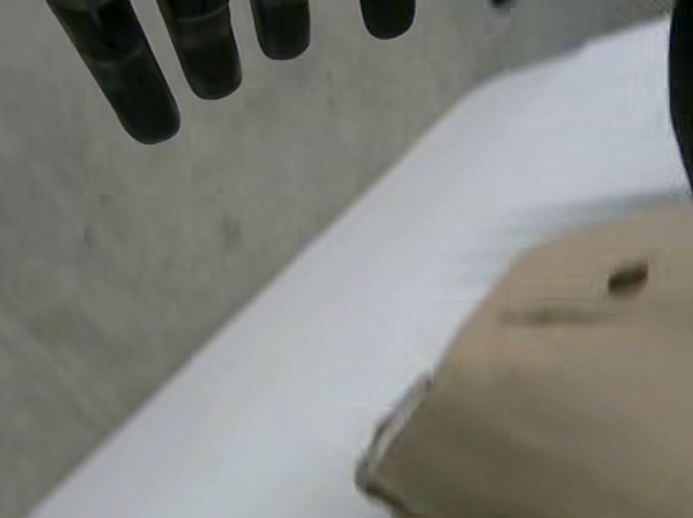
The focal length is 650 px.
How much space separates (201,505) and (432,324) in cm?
19.0

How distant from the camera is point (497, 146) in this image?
2.166 feet

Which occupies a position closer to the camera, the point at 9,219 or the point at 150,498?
the point at 150,498

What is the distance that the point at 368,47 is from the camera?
2.670 feet

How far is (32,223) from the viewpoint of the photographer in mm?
591

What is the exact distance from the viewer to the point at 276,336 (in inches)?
22.84

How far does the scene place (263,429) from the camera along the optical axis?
456 millimetres

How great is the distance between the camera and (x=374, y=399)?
405 mm

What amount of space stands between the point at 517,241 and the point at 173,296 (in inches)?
14.01

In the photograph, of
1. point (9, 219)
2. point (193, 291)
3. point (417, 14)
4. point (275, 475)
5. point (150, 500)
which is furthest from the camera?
point (417, 14)

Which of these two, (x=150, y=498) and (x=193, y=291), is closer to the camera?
(x=150, y=498)

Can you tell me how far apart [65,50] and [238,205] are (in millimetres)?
211

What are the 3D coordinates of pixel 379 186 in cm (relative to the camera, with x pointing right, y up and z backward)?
(4.1, 8.6, -78.5)

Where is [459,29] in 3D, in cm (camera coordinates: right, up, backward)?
(15.9, 32.2, -91.1)

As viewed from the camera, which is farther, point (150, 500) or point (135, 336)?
point (135, 336)

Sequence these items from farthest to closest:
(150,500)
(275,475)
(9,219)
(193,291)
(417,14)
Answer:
1. (417,14)
2. (193,291)
3. (9,219)
4. (150,500)
5. (275,475)

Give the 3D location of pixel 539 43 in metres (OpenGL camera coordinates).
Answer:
(0.304, 0.339, -1.013)

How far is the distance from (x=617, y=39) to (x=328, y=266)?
17.01 inches

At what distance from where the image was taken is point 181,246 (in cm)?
66.8

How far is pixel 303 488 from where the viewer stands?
14.65 inches

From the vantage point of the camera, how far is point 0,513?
0.567 meters

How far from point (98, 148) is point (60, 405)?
0.773 feet

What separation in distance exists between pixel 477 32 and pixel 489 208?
1.585 ft
